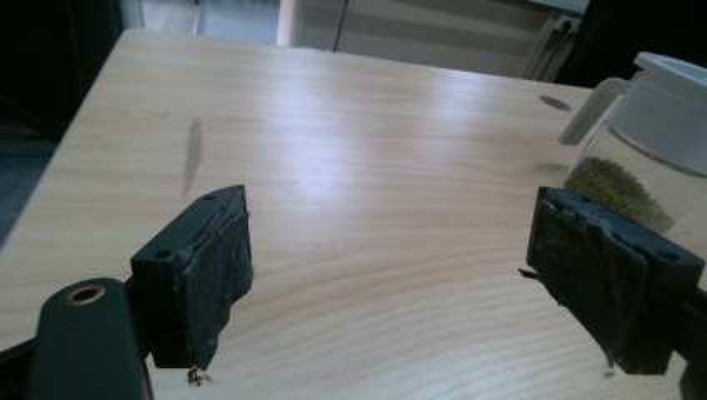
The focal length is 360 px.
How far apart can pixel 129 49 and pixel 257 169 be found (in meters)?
0.22

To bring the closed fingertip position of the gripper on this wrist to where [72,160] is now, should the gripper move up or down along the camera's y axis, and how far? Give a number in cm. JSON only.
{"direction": "up", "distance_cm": 3.1}

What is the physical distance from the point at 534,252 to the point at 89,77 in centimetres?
146.7

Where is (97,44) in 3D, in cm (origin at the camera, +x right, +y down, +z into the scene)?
(-80.1, -48.9, 112.2)

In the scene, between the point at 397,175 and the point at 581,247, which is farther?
the point at 397,175

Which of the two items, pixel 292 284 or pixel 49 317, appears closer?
pixel 49 317

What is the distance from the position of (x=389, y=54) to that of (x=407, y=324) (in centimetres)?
156.9

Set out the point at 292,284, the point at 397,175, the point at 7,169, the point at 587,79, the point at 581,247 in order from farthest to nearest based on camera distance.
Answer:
1. the point at 587,79
2. the point at 7,169
3. the point at 397,175
4. the point at 292,284
5. the point at 581,247

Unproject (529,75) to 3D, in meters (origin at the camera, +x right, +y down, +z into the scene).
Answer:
(0.849, -0.603, 1.741)

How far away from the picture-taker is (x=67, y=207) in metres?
0.18

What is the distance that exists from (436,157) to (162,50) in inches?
11.18

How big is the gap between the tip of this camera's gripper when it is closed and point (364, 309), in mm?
77

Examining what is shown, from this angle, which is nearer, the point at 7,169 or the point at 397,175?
the point at 397,175

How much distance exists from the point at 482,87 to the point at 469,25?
1.26 metres

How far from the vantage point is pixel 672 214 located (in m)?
0.26

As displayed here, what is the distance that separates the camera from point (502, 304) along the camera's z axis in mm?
198

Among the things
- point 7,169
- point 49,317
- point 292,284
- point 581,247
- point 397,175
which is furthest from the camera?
point 7,169

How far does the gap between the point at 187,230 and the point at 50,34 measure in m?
1.37

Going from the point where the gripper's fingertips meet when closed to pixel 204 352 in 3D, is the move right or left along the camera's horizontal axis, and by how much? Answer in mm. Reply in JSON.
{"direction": "left", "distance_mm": 40}

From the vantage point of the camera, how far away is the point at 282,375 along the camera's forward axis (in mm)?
143

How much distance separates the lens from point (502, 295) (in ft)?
0.67

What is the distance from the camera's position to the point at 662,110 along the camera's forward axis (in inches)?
8.66

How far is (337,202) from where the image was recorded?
0.23 meters

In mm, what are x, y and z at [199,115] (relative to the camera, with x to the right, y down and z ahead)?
(-118, -65, 276)

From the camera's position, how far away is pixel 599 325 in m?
0.08

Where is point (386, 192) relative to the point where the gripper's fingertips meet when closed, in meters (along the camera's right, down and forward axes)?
(0.013, -0.013, 0.141)

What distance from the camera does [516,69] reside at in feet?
5.72
